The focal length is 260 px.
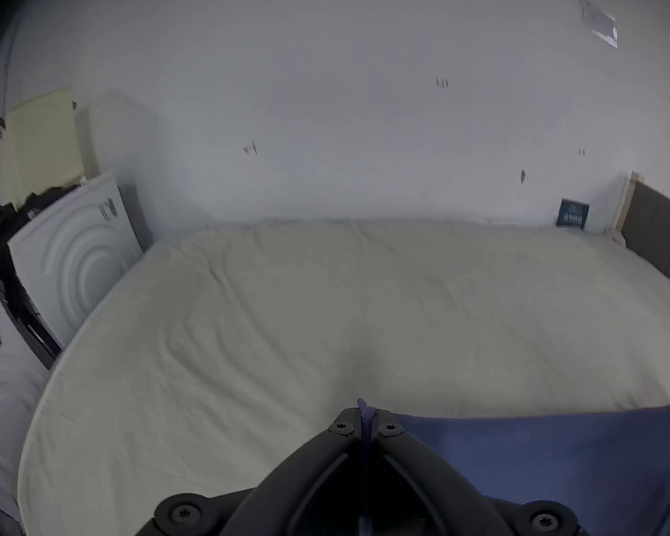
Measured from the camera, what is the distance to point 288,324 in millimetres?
457

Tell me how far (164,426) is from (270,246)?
1.729ft

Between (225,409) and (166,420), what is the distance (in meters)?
0.11

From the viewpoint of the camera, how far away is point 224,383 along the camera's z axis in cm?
35.5

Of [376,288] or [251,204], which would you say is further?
[251,204]

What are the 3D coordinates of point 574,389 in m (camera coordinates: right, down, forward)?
(0.380, 0.187, 0.257)

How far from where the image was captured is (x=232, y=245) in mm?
751

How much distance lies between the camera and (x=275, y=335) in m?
0.44

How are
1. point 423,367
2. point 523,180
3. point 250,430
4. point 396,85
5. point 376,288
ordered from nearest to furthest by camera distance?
point 250,430 < point 423,367 < point 376,288 < point 396,85 < point 523,180

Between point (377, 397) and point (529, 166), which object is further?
point (529, 166)

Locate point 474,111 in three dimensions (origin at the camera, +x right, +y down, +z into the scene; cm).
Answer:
(43.4, -53.6, 67.5)

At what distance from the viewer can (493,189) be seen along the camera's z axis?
2.637 feet

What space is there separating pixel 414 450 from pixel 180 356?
471mm

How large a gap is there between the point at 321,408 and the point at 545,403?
33.5 cm

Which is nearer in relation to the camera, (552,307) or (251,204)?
(552,307)

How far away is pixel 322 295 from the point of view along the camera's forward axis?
52.0 centimetres

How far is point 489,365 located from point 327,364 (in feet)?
0.84

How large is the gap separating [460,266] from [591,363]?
36.9cm

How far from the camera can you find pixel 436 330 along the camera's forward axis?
1.346ft

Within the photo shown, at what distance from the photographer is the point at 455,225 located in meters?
0.77

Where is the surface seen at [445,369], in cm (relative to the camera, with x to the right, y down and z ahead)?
(16.4, 15.2, 34.3)

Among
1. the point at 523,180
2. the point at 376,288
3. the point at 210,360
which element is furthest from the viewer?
the point at 523,180

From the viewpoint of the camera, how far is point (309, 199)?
36.43 inches
